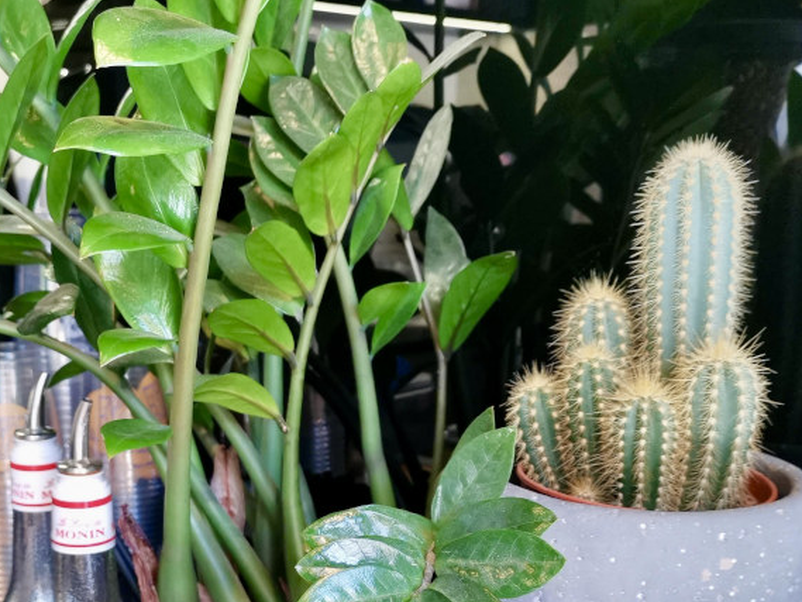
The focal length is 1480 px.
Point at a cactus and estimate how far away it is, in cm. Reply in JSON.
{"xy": [664, 363], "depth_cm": 64.4}
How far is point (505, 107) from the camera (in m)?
0.74
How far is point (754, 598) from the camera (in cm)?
58.7
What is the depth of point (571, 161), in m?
0.72
